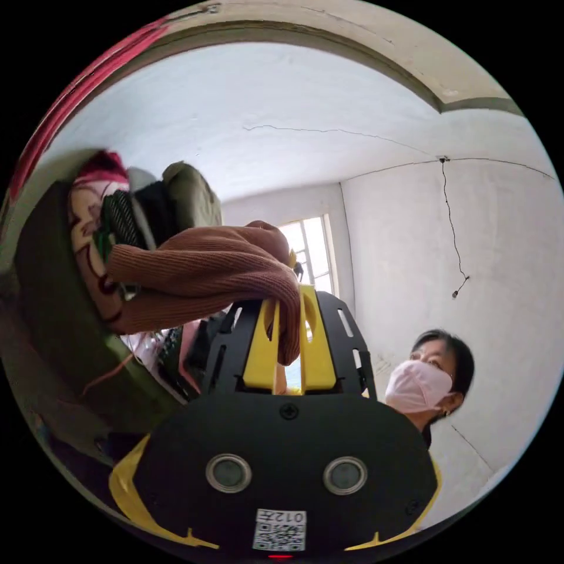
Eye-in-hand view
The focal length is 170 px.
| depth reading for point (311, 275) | 3.059 metres |
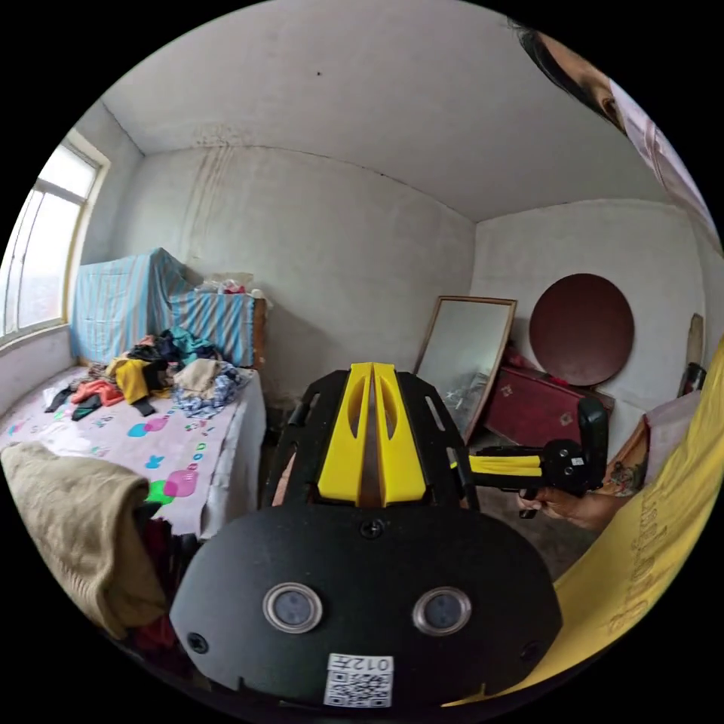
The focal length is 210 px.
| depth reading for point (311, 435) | 0.078 metres |
